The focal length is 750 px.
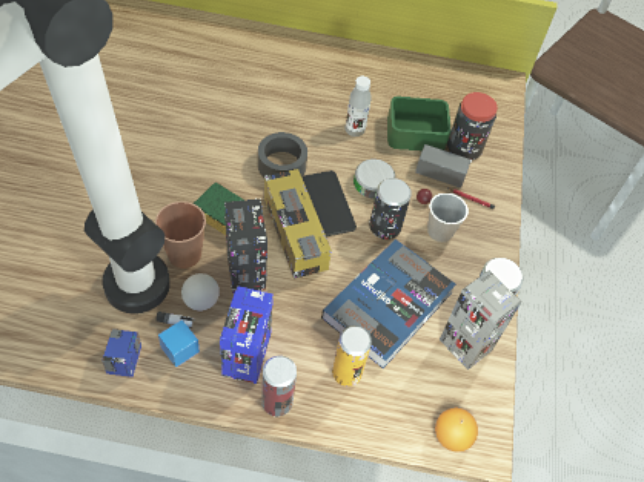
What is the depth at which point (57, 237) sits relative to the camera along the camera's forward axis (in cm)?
143.7

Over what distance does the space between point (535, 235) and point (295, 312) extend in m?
1.215

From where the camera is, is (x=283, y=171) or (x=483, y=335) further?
(x=283, y=171)

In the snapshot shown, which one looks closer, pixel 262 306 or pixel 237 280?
pixel 262 306

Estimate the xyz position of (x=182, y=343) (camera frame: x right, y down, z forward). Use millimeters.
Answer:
(-237, 173, 1283)

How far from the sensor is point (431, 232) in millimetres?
1490

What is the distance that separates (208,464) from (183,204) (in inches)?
30.03

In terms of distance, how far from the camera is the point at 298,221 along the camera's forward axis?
1.413 metres

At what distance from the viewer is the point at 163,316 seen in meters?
1.341

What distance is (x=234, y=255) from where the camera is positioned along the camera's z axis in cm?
129.0

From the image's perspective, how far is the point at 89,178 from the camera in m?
1.063

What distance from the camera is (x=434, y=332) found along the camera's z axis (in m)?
1.386

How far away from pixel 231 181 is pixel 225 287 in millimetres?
251

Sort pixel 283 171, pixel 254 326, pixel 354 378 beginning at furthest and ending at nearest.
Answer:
pixel 283 171 → pixel 354 378 → pixel 254 326

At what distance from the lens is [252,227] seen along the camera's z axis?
1283 millimetres

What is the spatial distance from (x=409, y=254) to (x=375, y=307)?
0.139 meters

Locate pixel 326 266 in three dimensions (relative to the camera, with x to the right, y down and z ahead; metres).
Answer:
(0.009, 0.048, 1.427)

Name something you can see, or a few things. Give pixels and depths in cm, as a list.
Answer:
- block (443, 166): 154.7 cm
- box (122, 353): 126.0 cm
- ball (200, 292): 132.4 cm
- bin (418, 120): 167.6 cm
